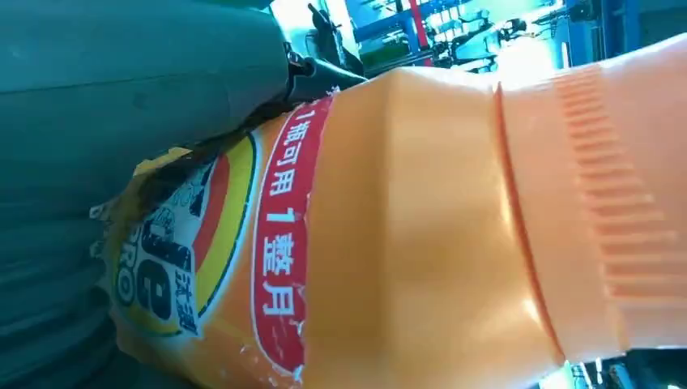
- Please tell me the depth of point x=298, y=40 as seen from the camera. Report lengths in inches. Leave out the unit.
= 28.7
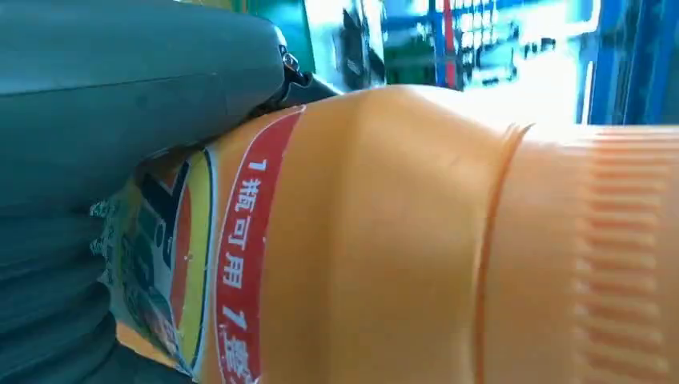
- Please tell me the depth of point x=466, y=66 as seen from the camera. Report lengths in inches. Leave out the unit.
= 121.3
